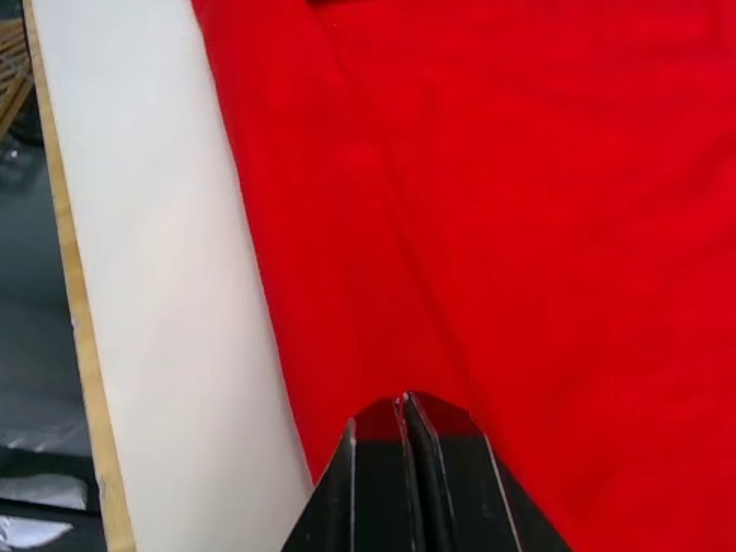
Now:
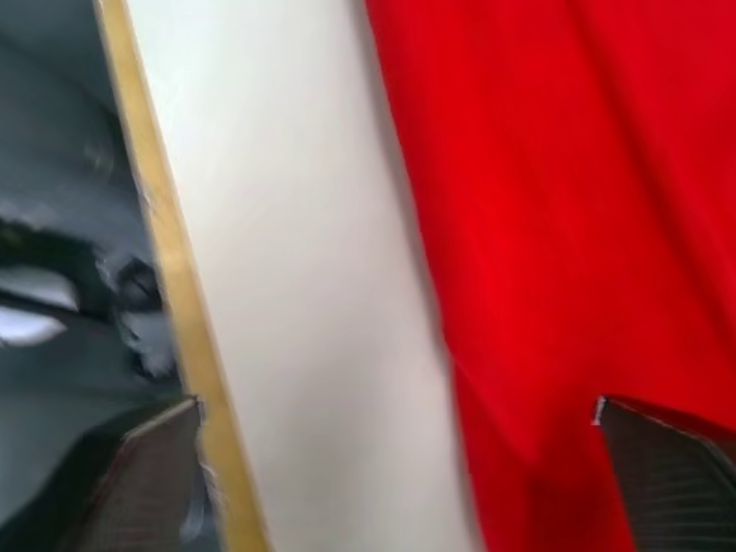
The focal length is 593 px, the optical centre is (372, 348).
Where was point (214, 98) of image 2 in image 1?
[157, 400]
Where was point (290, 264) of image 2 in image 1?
[211, 540]
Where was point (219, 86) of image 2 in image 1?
[161, 390]
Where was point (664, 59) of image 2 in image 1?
[505, 345]
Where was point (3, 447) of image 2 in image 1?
out of view
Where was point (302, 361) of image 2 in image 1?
out of view
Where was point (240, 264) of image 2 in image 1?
[171, 542]
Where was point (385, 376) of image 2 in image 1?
out of view
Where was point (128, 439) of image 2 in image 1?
on the gripper
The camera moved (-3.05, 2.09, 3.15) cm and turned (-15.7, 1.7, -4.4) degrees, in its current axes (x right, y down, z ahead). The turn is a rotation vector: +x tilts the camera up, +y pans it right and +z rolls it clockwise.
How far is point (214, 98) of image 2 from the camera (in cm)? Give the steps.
Same point in image 1: (157, 400)
Lens distortion: small
Corrected for the turn = (157, 400) rotated by (15.7, -1.7, 4.4) degrees = (136, 218)
Disparity in y = 218 - 98 = 120 px
Pixels from centre = 218 - 348 = -130 px
Depth = (focal length × move down - pixels from centre × move ahead) / disparity = (593 × 2.09 - (-130) × 3.15) / 120 = (1239.37 - (-409.5)) / 120 = 1648.87 / 120 = 13.7 cm
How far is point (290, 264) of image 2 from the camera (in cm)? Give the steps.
Same point in image 1: (211, 540)
Lens distortion: small
Corrected for the turn = (211, 540) rotated by (15.7, -1.7, 4.4) degrees = (192, 359)
Disparity in x = 192 - 290 = -98 px
Pixels from centre = 192 - 372 = -180 px
Depth = (focal length × move right - pixels from centre × move ahead) / disparity = (593 × (-3.05) - (-180) × 3.15) / (-98) = (-1808.65 - (-567)) / (-98) = -1241.65 / (-98) = 12.7 cm
